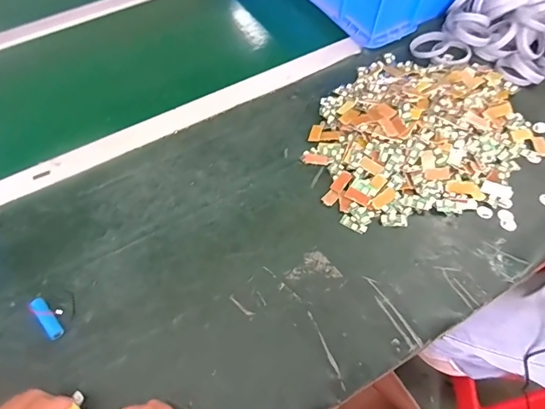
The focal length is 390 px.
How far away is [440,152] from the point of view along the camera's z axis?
51.8 cm

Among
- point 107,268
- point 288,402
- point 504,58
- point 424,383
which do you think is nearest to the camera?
point 288,402

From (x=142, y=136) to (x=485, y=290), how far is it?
0.481 metres

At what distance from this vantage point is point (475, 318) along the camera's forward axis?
24.86 inches

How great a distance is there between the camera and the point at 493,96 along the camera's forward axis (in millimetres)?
587

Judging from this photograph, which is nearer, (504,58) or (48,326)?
(48,326)

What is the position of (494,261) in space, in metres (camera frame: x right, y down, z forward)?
(0.249, 0.064, 0.461)

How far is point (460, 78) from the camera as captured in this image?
592 mm

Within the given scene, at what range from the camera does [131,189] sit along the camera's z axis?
0.500 meters

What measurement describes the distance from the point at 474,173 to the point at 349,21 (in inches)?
12.79

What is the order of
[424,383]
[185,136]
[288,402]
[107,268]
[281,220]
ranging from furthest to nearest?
[424,383]
[185,136]
[281,220]
[107,268]
[288,402]

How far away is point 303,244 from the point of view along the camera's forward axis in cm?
47.1

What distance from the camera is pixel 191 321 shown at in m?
0.413

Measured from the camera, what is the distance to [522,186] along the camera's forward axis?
1.723 feet

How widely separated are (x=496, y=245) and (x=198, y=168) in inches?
14.77

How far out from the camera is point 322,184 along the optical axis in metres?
0.516

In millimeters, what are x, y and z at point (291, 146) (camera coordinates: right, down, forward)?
(25, -82, 548)

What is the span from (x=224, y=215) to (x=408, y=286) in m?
0.231

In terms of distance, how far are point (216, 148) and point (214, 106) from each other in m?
0.086

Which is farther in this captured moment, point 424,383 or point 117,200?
point 424,383

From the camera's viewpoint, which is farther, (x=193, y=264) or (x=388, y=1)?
(x=388, y=1)

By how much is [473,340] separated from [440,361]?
0.342 metres

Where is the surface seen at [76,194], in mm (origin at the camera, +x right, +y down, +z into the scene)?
(-258, -13, 487)
